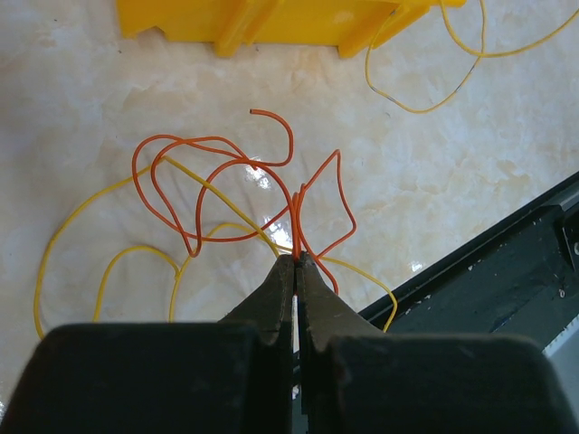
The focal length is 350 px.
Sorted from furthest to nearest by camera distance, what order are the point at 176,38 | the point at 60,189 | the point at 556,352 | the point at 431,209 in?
the point at 556,352 > the point at 431,209 > the point at 176,38 > the point at 60,189

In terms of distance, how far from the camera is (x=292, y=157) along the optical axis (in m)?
0.23

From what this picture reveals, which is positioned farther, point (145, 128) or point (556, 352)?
point (556, 352)

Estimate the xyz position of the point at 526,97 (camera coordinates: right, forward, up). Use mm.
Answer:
(231, 349, 120)

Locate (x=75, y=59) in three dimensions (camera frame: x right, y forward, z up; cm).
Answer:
(-11.4, 18.2, 8.2)

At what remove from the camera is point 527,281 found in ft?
1.10

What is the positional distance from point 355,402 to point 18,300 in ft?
0.65

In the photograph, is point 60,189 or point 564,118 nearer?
point 60,189

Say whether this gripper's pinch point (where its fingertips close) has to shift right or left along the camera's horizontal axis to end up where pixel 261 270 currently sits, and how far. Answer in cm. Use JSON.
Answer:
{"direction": "left", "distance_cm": 2.2}

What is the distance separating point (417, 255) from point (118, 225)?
0.21 m

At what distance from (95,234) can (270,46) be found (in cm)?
15.7

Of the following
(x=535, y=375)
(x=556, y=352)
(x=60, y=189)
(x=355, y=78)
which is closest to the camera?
(x=535, y=375)

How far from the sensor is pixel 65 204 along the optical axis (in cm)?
17.8

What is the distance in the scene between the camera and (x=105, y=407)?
30 millimetres

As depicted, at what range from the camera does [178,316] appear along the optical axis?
0.20 meters

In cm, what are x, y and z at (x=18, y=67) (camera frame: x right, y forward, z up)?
(-13.5, 17.1, 7.4)

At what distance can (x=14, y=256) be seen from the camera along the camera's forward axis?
0.17 m

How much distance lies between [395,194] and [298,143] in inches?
3.50

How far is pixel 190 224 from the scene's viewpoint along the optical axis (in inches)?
8.08

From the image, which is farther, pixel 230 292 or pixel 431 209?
pixel 431 209

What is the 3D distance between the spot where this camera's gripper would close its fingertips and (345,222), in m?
0.11

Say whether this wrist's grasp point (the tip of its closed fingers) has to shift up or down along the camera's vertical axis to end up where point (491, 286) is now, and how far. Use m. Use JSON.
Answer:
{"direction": "down", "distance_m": 0.042}

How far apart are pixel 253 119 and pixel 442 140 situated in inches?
6.58

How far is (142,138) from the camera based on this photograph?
0.640 feet

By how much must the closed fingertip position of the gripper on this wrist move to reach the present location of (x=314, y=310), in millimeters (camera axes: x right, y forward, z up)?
(4, -62, -4)

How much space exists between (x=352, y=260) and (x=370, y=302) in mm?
35

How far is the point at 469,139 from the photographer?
31.0 centimetres
